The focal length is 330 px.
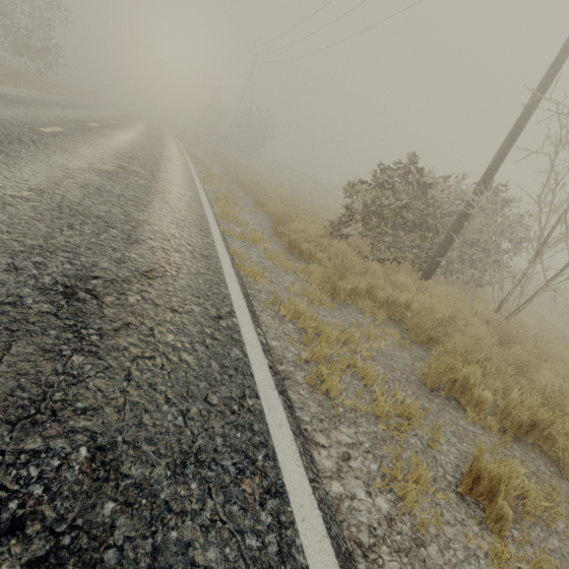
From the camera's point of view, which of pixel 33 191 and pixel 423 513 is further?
pixel 33 191

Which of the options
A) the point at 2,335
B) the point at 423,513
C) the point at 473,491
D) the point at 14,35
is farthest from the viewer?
the point at 14,35

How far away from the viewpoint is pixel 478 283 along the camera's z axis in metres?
9.94

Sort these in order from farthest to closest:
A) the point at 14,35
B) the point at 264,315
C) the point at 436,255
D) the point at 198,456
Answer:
the point at 14,35 > the point at 436,255 > the point at 264,315 > the point at 198,456

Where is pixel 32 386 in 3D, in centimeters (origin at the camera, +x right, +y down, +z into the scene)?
(-124, 50, 164)

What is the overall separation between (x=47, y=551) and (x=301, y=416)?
5.26ft

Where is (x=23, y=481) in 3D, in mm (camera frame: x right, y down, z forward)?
(-991, 749, 1273)

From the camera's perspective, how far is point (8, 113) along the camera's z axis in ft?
25.7

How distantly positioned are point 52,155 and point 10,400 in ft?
18.8

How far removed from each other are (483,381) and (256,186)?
10564 millimetres

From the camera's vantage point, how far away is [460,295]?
8.62m

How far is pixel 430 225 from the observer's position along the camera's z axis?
853cm

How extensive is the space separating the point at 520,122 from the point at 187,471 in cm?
982

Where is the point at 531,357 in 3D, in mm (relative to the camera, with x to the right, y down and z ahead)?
(3732, 1092, 4813)

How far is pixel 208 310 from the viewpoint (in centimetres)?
309

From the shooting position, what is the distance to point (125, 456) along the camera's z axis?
151 cm

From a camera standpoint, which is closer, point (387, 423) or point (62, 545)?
point (62, 545)

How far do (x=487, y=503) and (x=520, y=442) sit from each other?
1488mm

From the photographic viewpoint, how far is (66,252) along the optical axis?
2942 mm

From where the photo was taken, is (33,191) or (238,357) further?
(33,191)

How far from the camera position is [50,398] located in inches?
63.8

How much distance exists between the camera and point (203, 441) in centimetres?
177

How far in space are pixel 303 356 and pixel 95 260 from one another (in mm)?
2124
